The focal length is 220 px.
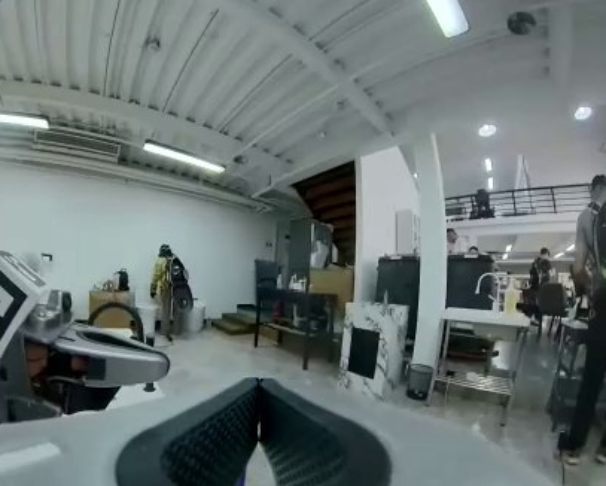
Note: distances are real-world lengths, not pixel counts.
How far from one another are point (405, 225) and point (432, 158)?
60.47 inches

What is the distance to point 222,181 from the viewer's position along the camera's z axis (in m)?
4.209

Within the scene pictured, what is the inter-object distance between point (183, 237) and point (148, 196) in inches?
39.18

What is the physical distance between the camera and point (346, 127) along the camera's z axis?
2724mm

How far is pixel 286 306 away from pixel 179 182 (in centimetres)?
271.1

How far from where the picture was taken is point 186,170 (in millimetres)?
3737

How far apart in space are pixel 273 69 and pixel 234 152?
4.318ft

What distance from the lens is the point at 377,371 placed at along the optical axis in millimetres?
1707

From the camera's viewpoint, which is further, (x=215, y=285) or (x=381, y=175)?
(x=215, y=285)

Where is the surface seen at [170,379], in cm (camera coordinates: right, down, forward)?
(-114.7, 120.8, 154.7)

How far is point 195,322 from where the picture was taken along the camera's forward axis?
3.147 meters

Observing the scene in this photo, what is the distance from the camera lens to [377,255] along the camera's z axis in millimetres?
3025

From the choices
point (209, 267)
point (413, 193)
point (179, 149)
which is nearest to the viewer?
point (179, 149)

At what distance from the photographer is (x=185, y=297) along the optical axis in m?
2.840

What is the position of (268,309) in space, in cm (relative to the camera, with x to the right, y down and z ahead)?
(-66.5, 132.0, 430.2)

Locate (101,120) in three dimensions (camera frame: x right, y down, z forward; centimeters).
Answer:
(-249.9, -170.9, 205.5)

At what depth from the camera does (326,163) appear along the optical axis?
10.309 ft

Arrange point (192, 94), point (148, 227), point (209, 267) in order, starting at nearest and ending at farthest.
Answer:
point (192, 94)
point (148, 227)
point (209, 267)

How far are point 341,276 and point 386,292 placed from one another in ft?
2.278

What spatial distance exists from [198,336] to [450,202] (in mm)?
7725

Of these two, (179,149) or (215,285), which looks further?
(215,285)

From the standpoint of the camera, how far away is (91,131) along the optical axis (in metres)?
2.129

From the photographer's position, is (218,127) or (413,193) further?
(413,193)
